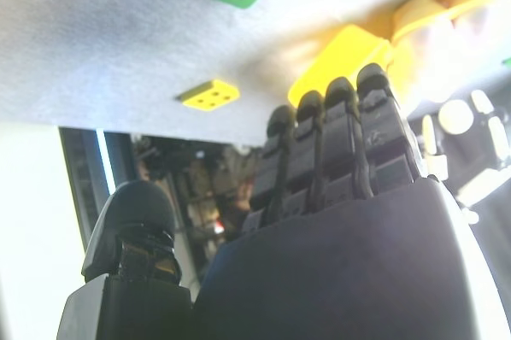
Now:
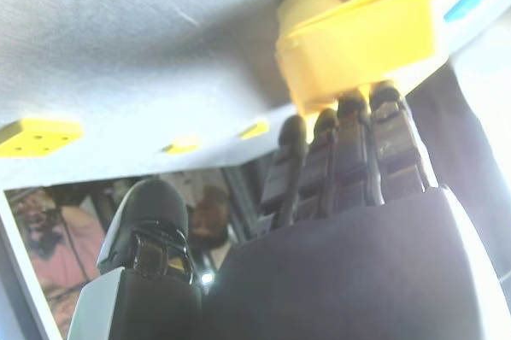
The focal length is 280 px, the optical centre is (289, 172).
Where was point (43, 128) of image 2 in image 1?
[219, 86]
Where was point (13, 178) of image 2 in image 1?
[172, 124]
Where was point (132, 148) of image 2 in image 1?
[250, 113]
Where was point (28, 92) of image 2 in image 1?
[226, 58]
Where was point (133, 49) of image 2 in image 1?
[298, 34]
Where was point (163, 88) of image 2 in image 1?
[297, 65]
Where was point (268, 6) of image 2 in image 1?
[392, 7]
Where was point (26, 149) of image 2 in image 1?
[202, 99]
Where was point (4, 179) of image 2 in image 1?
[168, 124]
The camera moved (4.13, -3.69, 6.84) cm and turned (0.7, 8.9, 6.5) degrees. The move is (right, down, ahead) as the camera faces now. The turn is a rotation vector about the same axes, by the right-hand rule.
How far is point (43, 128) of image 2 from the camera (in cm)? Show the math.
Same point in image 1: (219, 86)
Lens distortion: small
With the camera's turn undone = (219, 86) rotated by (-0.7, -8.9, -6.5) degrees = (161, 96)
Parallax in x = 161 - 43 = 118 px
Pixels from centre = 161 - 289 = -128 px
Depth = (focal length * move right - pixels from centre * move ahead) / parallax = (280 * 4.13 - (-128) * 6.84) / 118 = (1156.4 - (-875.52)) / 118 = 2031.92 / 118 = 17.2 cm
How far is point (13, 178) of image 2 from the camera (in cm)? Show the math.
Same point in image 1: (172, 124)
Lens distortion: too large to triangulate
Depth by eye ~ 22.3 cm
